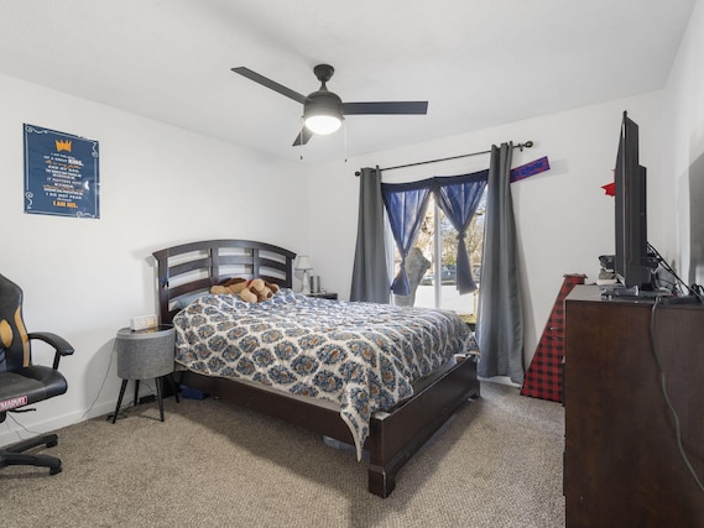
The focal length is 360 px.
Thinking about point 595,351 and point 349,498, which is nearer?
point 595,351

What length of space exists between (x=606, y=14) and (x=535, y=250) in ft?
6.62

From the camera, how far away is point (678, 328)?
4.75 ft

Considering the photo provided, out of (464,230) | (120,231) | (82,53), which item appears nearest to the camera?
(82,53)

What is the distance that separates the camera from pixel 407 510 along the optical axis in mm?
1846

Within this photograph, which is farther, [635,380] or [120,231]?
[120,231]

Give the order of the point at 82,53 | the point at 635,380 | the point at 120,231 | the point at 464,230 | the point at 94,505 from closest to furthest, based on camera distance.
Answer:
the point at 635,380 → the point at 94,505 → the point at 82,53 → the point at 120,231 → the point at 464,230

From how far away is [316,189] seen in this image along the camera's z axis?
5.09 meters

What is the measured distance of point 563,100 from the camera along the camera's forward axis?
3257 mm

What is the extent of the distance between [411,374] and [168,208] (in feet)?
8.97

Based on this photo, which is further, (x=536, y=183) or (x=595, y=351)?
(x=536, y=183)

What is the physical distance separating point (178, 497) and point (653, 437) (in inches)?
86.9

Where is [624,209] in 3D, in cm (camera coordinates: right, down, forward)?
(120, -24, 167)

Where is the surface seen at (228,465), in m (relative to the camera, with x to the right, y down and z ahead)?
(-0.77, 1.24, 2.21)

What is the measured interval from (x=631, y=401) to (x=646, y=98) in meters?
2.88

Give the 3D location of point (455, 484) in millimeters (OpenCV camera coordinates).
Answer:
(576, 1231, 2067)

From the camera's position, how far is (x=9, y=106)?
250 centimetres

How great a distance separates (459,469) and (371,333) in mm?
955

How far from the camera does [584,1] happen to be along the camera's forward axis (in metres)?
1.99

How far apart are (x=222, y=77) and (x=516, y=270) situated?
3.08m

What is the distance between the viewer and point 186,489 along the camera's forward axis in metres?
1.97

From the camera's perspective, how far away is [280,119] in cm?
343

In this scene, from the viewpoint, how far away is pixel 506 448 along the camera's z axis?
96.8 inches
